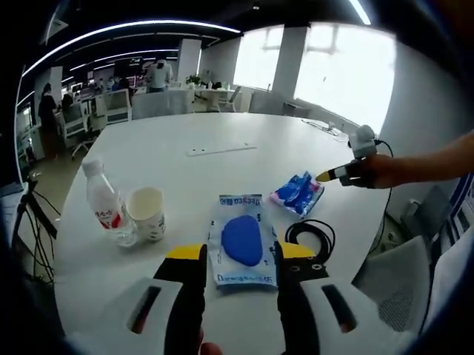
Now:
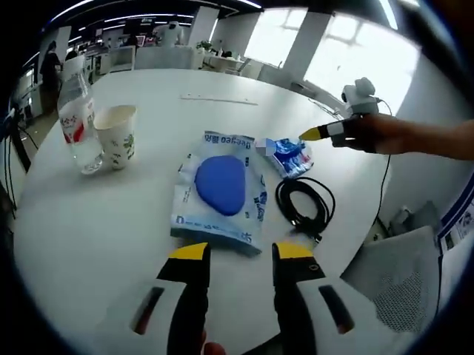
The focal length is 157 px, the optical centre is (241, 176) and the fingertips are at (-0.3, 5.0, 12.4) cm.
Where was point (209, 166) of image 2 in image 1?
[230, 228]
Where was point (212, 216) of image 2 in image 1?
[241, 269]
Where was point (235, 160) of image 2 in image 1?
[249, 219]
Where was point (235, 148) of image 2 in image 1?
[247, 207]
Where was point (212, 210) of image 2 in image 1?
[240, 264]
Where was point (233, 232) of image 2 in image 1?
[257, 278]
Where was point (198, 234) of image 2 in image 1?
[234, 285]
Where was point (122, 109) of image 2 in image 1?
[150, 196]
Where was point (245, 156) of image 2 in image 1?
[257, 213]
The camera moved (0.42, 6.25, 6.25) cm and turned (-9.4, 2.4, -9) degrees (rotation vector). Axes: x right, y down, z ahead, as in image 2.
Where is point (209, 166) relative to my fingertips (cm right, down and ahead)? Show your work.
Same point in image 1: (230, 228)
Lens distortion: too large to triangulate
Depth by eye: about 23.3 cm
Right of the camera: about -4.9 cm
Down from the camera: about -1.6 cm
Offset = (right, down, depth) - fingertips = (-4.9, -1.6, 23.3) - (-0.3, 5.0, 12.4) = (-4.6, -6.6, 10.9) cm
If I closed now, would that point be between the fingertips? no
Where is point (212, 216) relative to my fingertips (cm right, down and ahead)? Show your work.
Same point in image 1: (241, 269)
Lens distortion: too large to triangulate
Depth by eye: about 17.9 cm
Right of the camera: about -3.4 cm
Down from the camera: about 4.7 cm
Offset = (right, down, depth) - fingertips = (-3.4, 4.7, 17.9) - (-0.3, 5.0, 12.4) = (-3.1, -0.3, 5.5) cm
If I closed now, would that point be between the fingertips? no
